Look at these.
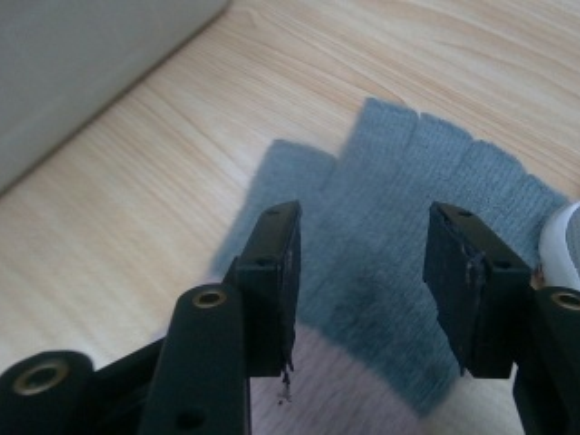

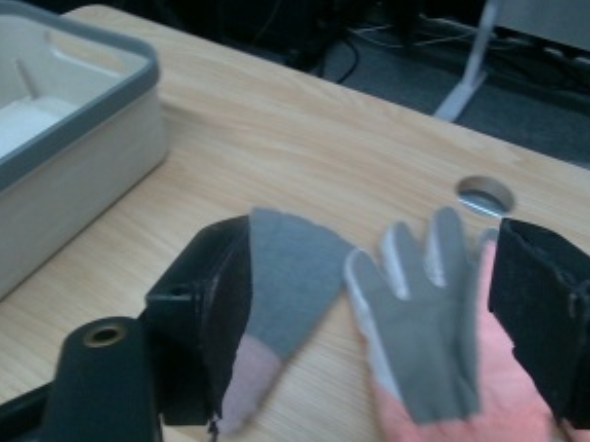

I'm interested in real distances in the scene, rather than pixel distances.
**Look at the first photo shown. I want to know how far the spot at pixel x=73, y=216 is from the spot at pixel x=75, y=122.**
1.7 inches

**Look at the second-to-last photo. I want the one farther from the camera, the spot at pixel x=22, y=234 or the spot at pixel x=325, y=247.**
the spot at pixel x=22, y=234

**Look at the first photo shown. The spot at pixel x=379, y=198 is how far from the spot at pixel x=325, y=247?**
1.2 inches

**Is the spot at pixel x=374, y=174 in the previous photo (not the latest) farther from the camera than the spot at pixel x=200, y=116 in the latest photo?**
no

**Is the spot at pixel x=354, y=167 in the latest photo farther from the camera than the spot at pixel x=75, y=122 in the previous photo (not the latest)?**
yes

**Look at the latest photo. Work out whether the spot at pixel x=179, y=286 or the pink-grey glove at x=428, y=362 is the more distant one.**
the pink-grey glove at x=428, y=362

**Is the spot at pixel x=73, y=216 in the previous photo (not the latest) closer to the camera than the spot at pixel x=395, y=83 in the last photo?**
yes

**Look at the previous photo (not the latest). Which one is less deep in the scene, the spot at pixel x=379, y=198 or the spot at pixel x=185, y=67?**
the spot at pixel x=379, y=198

